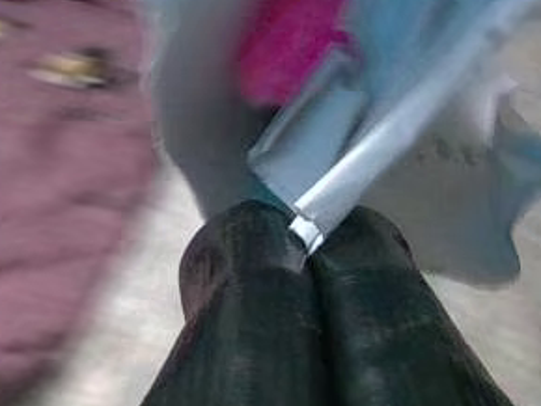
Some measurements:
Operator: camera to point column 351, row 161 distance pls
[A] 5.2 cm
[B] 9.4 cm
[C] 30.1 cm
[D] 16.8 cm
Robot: [B]
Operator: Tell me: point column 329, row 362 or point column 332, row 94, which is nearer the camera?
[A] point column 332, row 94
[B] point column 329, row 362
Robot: [B]
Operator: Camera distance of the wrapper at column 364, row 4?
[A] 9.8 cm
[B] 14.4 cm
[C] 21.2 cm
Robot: [A]
